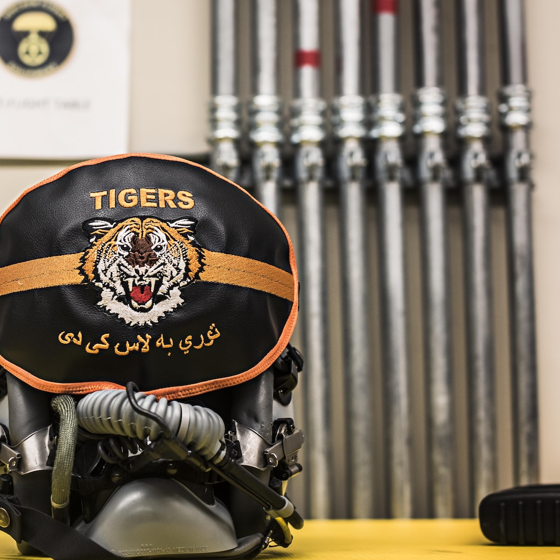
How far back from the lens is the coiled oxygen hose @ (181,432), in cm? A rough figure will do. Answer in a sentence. The coiled oxygen hose @ (181,432) lies at roughly 84 cm from the camera.
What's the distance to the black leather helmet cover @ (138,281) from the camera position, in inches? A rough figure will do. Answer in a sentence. The depth of the black leather helmet cover @ (138,281) is 35 in.
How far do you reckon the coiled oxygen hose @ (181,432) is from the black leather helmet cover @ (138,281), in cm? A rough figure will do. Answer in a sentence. The distance from the coiled oxygen hose @ (181,432) to the black leather helmet cover @ (138,281) is 12 cm.
